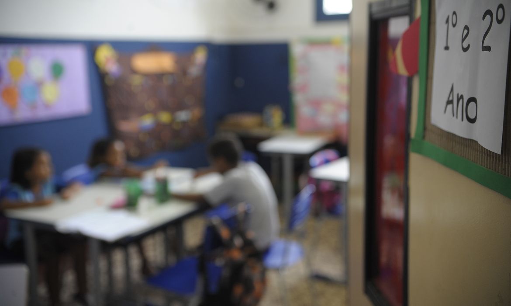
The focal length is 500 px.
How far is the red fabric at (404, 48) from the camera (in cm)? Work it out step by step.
Opposite edges: (416, 18), (414, 75)
Real size ≈ 14.7 cm
Size in pixels = √((416 − 414)² + (75 − 18)²) = 57 px
Distance = focal length × real size ÷ size in pixels = 500 × 14.7 ÷ 57 = 128.9 cm
